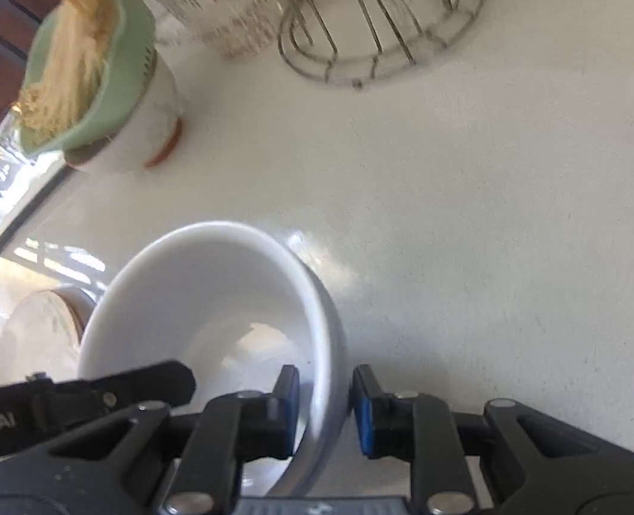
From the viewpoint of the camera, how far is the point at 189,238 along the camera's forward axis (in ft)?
0.499

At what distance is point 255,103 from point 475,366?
24.6 cm

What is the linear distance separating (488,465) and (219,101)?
338 mm

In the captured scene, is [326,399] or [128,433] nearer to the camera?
[128,433]

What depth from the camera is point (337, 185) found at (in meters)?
0.260

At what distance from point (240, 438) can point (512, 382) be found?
0.143m

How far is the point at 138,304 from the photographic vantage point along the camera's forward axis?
16.6 centimetres

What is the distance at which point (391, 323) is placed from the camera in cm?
21.6

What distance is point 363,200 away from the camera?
248 mm

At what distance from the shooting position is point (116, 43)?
0.797ft

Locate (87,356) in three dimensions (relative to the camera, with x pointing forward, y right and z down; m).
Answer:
(0.155, -0.091, 0.039)

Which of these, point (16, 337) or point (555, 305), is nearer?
point (555, 305)

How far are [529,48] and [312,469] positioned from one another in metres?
0.257

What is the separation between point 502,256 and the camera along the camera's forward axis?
0.200 m

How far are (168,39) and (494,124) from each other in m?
0.289

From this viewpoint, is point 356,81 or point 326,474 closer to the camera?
point 326,474

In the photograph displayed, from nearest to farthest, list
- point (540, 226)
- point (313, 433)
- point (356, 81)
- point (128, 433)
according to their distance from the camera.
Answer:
point (128, 433) → point (313, 433) → point (540, 226) → point (356, 81)

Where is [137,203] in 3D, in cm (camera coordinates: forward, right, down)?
(35.4, -15.3, -4.7)

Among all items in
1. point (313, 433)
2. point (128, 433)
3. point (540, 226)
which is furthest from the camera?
point (540, 226)

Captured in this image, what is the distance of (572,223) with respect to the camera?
0.188m

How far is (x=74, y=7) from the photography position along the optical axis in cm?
21.4

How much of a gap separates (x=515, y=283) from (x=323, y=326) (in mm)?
118

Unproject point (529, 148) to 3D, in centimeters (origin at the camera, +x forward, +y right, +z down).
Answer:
(21.0, 11.2, -5.9)
